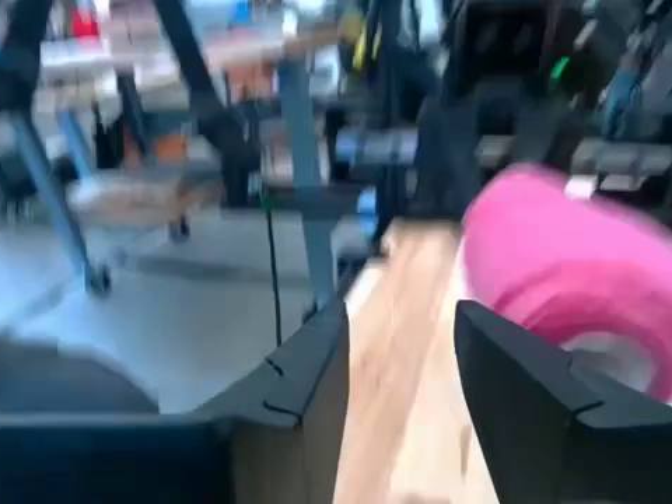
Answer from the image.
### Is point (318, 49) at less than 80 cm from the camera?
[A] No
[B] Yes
[A]

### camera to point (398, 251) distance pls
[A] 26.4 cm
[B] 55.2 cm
[B]

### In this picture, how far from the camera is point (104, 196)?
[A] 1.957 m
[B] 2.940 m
[A]

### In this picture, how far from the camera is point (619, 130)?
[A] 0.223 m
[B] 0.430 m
[A]

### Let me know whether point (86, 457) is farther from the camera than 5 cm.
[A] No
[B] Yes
[A]

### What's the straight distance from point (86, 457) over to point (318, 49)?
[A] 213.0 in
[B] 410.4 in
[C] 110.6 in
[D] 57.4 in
[D]

